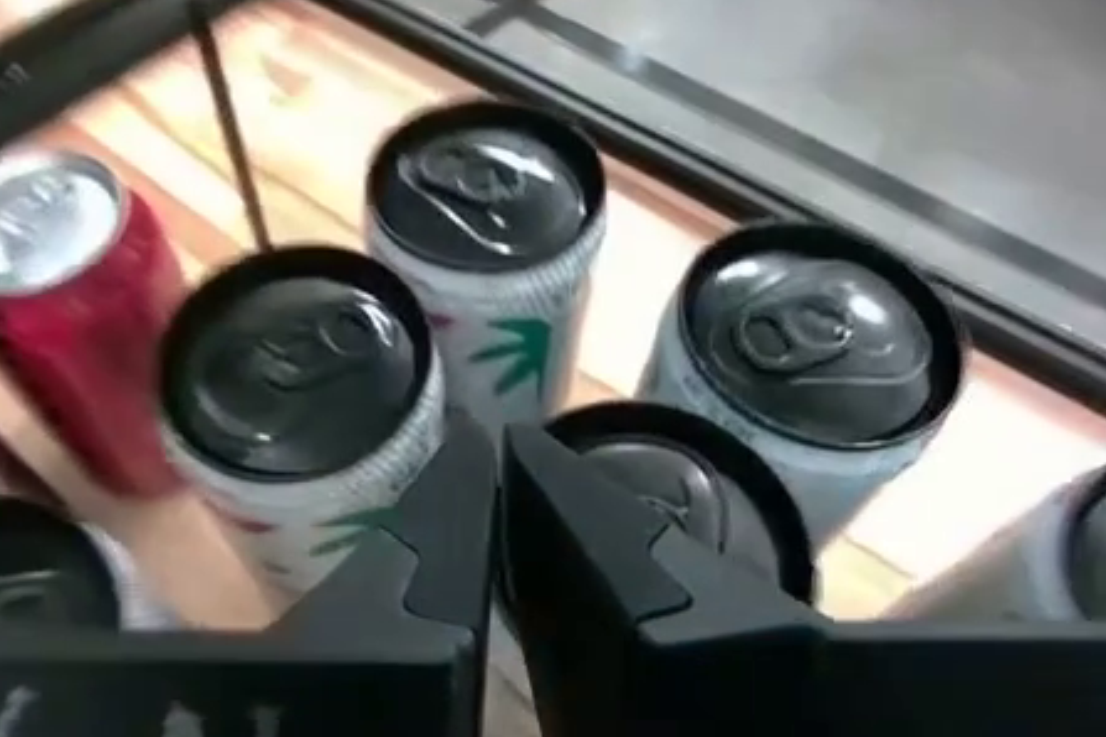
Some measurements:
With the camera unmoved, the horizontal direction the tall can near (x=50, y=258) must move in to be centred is right.
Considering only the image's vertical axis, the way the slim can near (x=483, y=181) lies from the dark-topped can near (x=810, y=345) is up.
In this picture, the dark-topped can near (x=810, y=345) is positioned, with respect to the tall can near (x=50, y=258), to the right.
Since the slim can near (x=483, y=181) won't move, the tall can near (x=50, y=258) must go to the right in the image to meet it.
